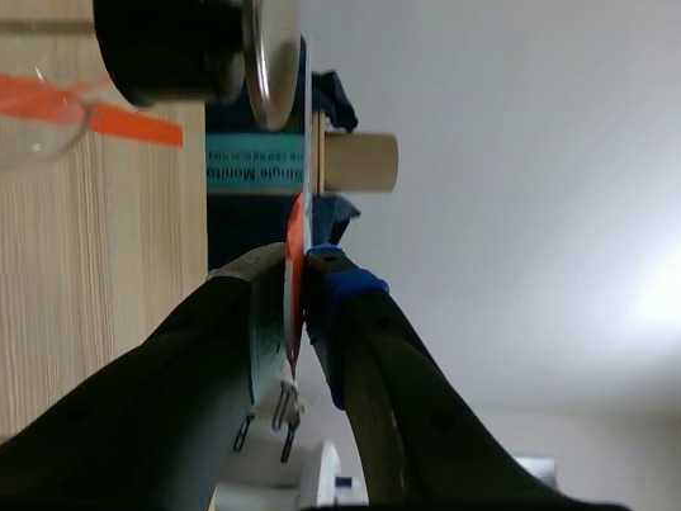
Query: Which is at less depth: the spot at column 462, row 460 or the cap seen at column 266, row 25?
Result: The spot at column 462, row 460.
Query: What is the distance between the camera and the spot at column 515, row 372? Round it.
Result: Approx. 85 inches.
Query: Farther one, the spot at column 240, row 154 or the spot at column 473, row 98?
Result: The spot at column 473, row 98.
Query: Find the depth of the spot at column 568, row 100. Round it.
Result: Approx. 43 inches.
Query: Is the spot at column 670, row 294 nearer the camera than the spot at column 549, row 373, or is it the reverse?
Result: The spot at column 670, row 294.
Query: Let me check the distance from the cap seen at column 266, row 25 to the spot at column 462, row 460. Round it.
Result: Approx. 4 inches.
